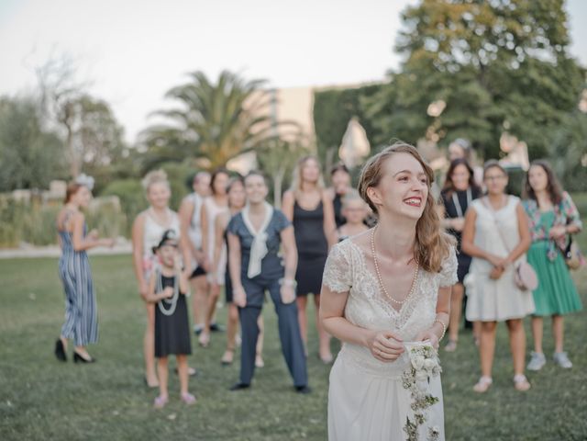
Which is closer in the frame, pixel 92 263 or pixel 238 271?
pixel 238 271

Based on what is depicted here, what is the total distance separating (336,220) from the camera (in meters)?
8.38

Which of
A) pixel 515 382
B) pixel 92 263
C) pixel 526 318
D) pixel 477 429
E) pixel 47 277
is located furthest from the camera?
pixel 92 263

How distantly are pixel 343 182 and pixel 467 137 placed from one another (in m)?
24.7

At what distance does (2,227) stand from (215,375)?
19338 millimetres

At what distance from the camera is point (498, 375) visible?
263 inches

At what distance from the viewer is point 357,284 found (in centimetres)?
307

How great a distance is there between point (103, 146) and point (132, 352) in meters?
57.4

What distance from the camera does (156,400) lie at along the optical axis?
6.16 metres

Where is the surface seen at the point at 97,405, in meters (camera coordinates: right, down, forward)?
(-1.78, 1.68, 6.19)

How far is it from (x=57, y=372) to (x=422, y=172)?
18.8 feet

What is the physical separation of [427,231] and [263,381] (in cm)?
423

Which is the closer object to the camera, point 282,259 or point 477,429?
point 477,429

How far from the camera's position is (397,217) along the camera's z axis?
3.07 m

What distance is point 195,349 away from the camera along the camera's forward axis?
28.4ft

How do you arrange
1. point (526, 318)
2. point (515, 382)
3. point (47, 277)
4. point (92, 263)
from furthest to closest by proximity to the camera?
point (92, 263)
point (47, 277)
point (526, 318)
point (515, 382)

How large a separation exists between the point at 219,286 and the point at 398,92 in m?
25.8

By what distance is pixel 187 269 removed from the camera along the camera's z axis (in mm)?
6766

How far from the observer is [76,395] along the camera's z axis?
6.54m

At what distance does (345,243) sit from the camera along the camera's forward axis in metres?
3.16

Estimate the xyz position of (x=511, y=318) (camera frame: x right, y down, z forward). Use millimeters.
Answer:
(1981, 888, 6207)

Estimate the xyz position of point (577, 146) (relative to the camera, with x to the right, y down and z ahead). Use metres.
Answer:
(8.70, -2.26, 20.92)

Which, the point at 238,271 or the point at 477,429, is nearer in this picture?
the point at 477,429
